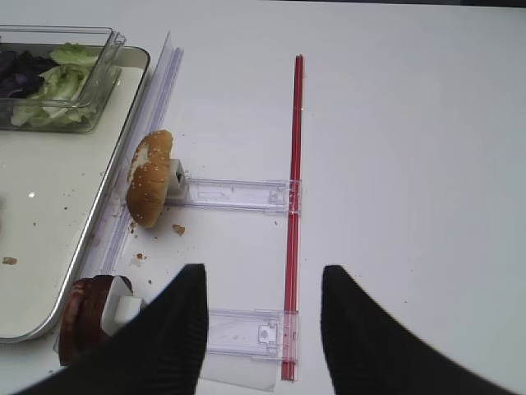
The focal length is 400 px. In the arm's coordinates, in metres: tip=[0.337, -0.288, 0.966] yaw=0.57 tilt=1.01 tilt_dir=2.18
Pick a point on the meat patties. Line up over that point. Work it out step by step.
Meat patties: pixel (83, 317)
Going straight down, the gripper lands: below the image
Offset right in the image ≈ -0.133 m
Offset up in the image ≈ 0.048 m
Image right, in the arm's axes = (cos(yaw), sin(yaw)) = (cos(0.57), sin(0.57)) = (0.842, 0.540)
Image up, in the arm's axes = (-sin(yaw), cos(yaw)) = (-0.540, 0.842)
Move = offset right · image right + offset up · image up = -0.133 · (0.842, 0.540) + 0.048 · (-0.540, 0.842) = (-0.138, -0.031) m
New position = tip + move = (0.337, -0.288) + (-0.138, -0.031) = (0.199, -0.319) m
Distance to move = √((-0.138)² + (-0.031)²) = 0.141 m
Lined up before the move (within 0.02 m)? 0.141 ≥ 0.02, so no
